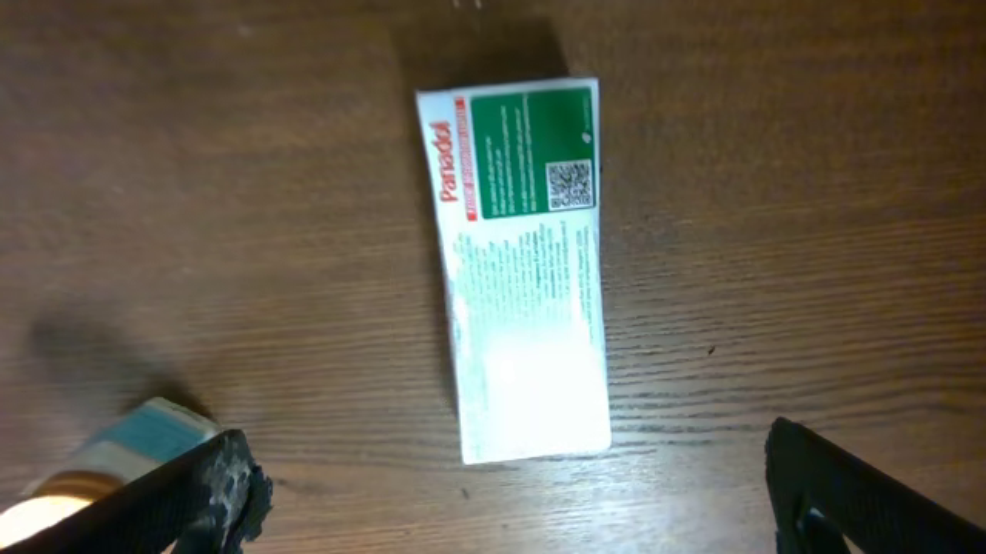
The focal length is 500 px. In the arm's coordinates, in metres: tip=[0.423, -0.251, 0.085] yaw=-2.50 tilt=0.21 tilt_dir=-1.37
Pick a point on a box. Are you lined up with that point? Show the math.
Box: pixel (524, 270)
Spot straight below the gripper: (470, 338)
Offset right in the image: about 0.017 m
Offset up in the image: about 0.022 m
Image right, in the arm's axes = (cos(yaw), sin(yaw)) = (cos(-2.50), sin(-2.50)) = (-0.801, -0.598)
Image up, in the arm's axes = (-sin(yaw), cos(yaw)) = (0.598, -0.801)
Move = offset right * image right + offset up * image up = 0.017 * (-0.801, -0.598) + 0.022 * (0.598, -0.801) = (0.000, -0.028) m
Target = tip + move = (0.423, -0.251) + (0.000, -0.028) = (0.423, -0.279) m
Distance to move = sqrt(0.000^2 + (-0.028)^2) = 0.028 m
Lined up (within 0.02 m)? 0.028 >= 0.02, so no
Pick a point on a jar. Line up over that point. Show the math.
Jar: pixel (108, 454)
Spot straight below the gripper: (470, 338)
Offset right in the image: about -0.113 m
Offset up in the image: about -0.034 m
Image right, in the arm's axes = (cos(yaw), sin(yaw)) = (cos(-2.50), sin(-2.50)) = (-0.801, -0.598)
Image up, in the arm's axes = (-sin(yaw), cos(yaw)) = (0.598, -0.801)
Move = offset right * image right + offset up * image up = -0.113 * (-0.801, -0.598) + (-0.034) * (0.598, -0.801) = (0.070, 0.095) m
Target = tip + move = (0.423, -0.251) + (0.070, 0.095) = (0.493, -0.156) m
Distance to move = sqrt(0.070^2 + 0.095^2) = 0.118 m
Lined up before moving (within 0.02 m)? 0.118 >= 0.02, so no
